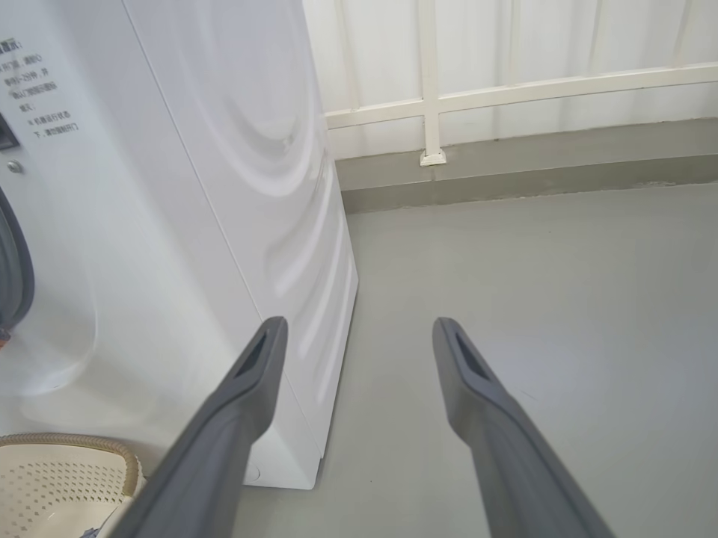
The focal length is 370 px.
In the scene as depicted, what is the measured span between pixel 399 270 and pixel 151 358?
0.551 meters

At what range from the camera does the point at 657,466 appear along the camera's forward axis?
0.403m

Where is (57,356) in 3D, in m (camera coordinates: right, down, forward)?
(-0.285, 0.083, 0.338)

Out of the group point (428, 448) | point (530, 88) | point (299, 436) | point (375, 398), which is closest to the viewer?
point (299, 436)

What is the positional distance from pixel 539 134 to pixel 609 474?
92.2 cm

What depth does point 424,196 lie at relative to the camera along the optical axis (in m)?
0.965

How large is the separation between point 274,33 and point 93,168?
269 mm

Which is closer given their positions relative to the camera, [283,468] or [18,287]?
[18,287]

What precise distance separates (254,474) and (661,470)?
442 mm

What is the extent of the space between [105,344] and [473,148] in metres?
1.018

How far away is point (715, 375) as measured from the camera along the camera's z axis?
1.555 ft

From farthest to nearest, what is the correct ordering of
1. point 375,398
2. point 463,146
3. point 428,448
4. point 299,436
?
point 463,146 → point 375,398 → point 428,448 → point 299,436

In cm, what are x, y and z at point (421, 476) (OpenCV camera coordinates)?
(7.4, 24.5, 44.0)

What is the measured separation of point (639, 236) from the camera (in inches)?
28.87

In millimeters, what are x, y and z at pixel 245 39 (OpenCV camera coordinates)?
(-97, -197, 313)

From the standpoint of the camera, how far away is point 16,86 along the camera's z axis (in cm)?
16.8

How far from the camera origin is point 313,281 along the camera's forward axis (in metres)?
0.470

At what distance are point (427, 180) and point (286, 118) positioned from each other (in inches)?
23.77

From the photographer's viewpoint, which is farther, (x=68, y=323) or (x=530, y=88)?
(x=530, y=88)

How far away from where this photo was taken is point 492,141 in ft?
3.534

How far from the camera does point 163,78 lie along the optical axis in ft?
0.697

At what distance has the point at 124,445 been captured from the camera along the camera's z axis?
0.405 metres
